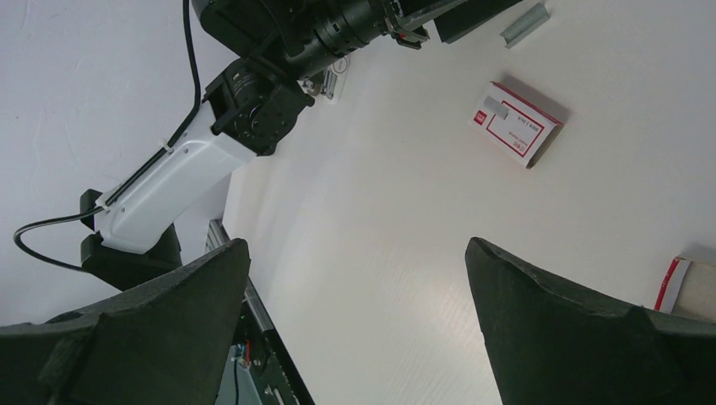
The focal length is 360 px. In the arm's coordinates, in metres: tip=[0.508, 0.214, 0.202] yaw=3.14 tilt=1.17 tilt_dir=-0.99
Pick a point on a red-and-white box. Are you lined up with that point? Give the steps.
Red-and-white box: pixel (508, 118)
Where the gripper would land if it went straight down: (561, 224)
Error right in the image ~ -0.035 m
Error up in the image ~ 0.082 m
Image right, in the arm's axes = (cos(yaw), sin(yaw)) = (cos(3.14), sin(3.14)) = (-1.000, 0.002)
Image up, in the arm's axes = (-sin(yaw), cos(yaw)) = (-0.002, -1.000)
Move = error right * image right + error up * image up = -0.035 * (-1.000, 0.002) + 0.082 * (-0.002, -1.000) = (0.035, -0.082) m
Target = tip + move = (0.508, 0.214) + (0.035, -0.082) = (0.543, 0.132) m
Length of the move = sqrt(0.035**2 + (-0.082)**2) = 0.089 m
Lined up (within 0.02 m)? 0.089 >= 0.02, so no
